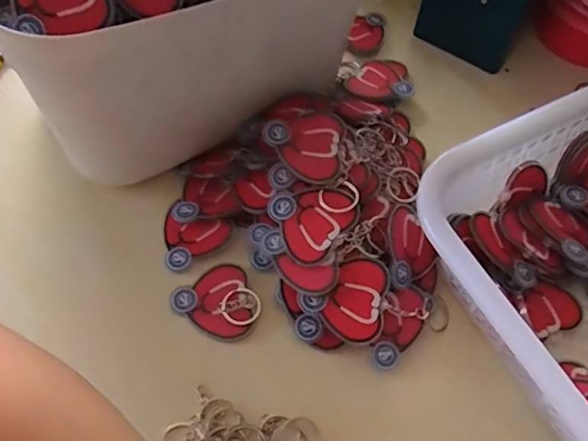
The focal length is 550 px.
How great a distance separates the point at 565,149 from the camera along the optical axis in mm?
382

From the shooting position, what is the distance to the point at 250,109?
38.2cm

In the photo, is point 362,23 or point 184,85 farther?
point 362,23

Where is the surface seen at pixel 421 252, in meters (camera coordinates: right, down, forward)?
(0.084, 0.021, 0.362)

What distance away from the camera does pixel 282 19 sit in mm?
318

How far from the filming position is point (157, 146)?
370mm

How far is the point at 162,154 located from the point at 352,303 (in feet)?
0.542

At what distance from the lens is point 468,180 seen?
0.344 metres

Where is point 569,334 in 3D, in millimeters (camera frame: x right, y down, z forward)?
(177, 74, 356)

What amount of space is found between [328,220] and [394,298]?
0.217ft

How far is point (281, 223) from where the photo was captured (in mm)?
350

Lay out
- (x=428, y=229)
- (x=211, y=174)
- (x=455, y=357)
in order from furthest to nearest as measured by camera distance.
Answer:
(x=211, y=174)
(x=455, y=357)
(x=428, y=229)

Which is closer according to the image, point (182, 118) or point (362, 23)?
point (182, 118)

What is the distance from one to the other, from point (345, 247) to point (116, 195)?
0.563 feet

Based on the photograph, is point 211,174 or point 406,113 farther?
point 406,113

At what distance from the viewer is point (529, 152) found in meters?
0.362

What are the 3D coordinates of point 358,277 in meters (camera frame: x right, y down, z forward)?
(0.040, 0.036, 0.345)

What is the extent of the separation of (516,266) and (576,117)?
0.106m

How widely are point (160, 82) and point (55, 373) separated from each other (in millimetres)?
167

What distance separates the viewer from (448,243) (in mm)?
315

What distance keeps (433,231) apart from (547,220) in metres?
0.109

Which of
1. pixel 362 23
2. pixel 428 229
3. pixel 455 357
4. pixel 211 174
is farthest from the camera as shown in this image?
pixel 362 23

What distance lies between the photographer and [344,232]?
0.341m
